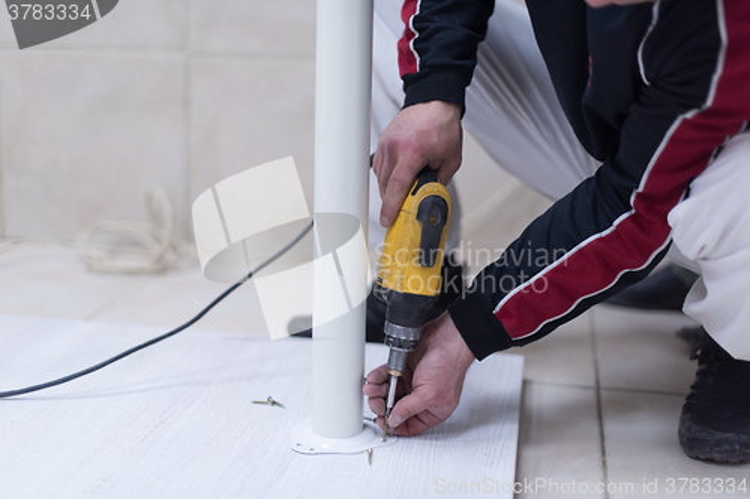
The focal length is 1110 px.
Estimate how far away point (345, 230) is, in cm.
92.9
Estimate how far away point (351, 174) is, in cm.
92.2
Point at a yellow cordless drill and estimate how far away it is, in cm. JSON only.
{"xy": [413, 270], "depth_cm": 93.2}
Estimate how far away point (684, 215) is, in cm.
89.8
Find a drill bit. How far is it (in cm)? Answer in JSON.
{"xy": [390, 403], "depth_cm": 97.5}
